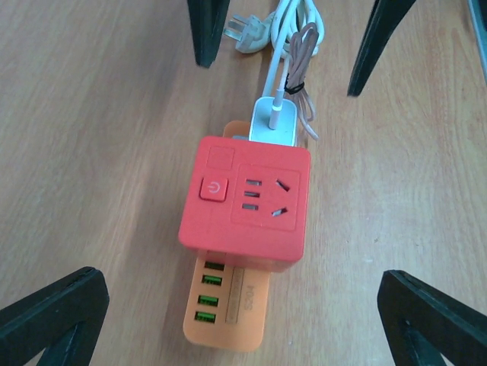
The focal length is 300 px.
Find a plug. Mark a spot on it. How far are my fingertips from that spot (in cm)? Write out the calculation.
Where the fingertips would meet: at (243, 286), depth ≈ 9.5 cm
Plug: at (251, 32), depth ≈ 27.9 cm
Ahead = object depth - fingertip depth = 27.9 - 9.5 = 18.4 cm
Right of the fingertips ≈ 0.9 cm
Down from the fingertips ≈ -17.3 cm
Distance = √(ahead² + right² + down²) = √(18.4² + 0.9² + (-17.3)²) = 25.3 cm
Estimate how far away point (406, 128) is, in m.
0.269
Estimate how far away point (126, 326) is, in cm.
20.4
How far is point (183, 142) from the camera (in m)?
0.263
